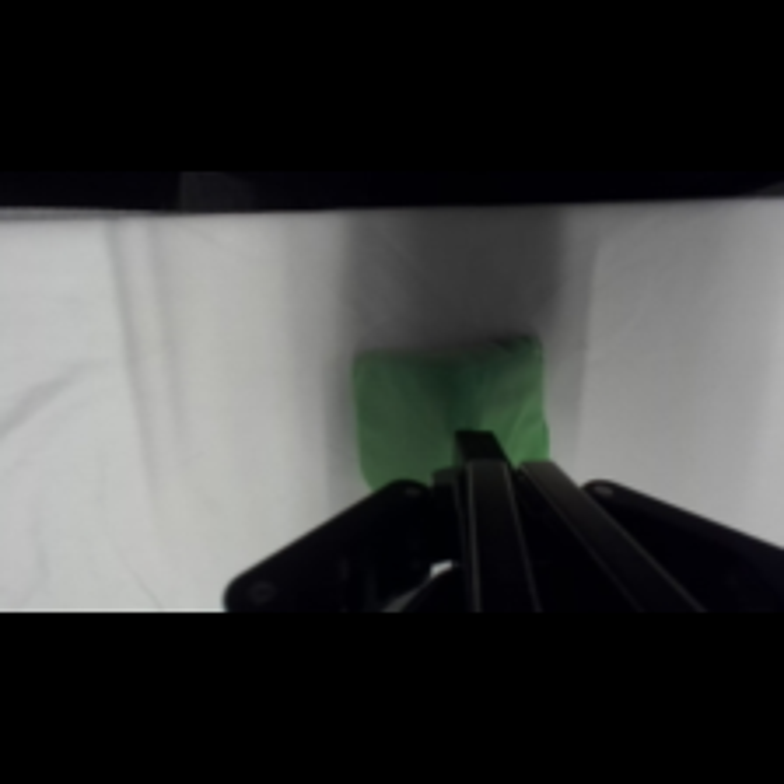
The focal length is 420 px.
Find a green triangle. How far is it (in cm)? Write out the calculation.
Position in the image: (439, 407)
Edges: (359, 420), (544, 404)
Span in pixels = √((544 - 359)² + (420 - 404)²) = 186 px
Actual span ≈ 9.3 cm
Depth = focal length × actual span / span in pixels = 420 × 9.3 / 186 = 21.0 cm
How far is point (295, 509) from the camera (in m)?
0.240
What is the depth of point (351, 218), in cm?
20.6
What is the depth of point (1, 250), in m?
0.210
